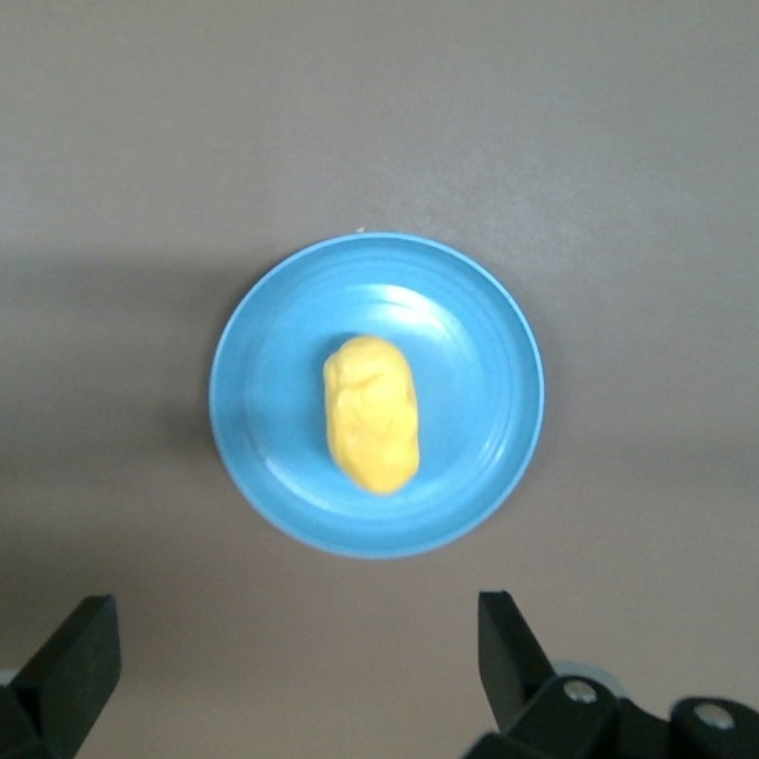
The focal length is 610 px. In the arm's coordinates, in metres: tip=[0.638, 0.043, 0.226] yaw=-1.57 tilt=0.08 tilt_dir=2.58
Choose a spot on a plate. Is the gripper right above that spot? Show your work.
Plate: pixel (494, 459)
Spot straight below the gripper: (330, 429)
Gap right in the image ≈ 0.098 m
Gap up in the image ≈ -0.028 m
Image right, in the arm's axes = (cos(yaw), sin(yaw)) = (cos(-1.57), sin(-1.57)) = (0.001, -1.000)
Image up, in the arm's axes = (-sin(yaw), cos(yaw)) = (1.000, 0.001)
Move = gap right × image right + gap up × image up = 0.098 × (0.001, -1.000) + (-0.028) × (1.000, 0.001) = (-0.028, -0.098) m
Target = tip + move = (0.638, 0.043) + (-0.028, -0.098) = (0.610, -0.055) m
Distance to move = √((-0.028)² + (-0.098)²) = 0.102 m
Lined up (within 0.02 m)? 0.102 ≥ 0.02, so no
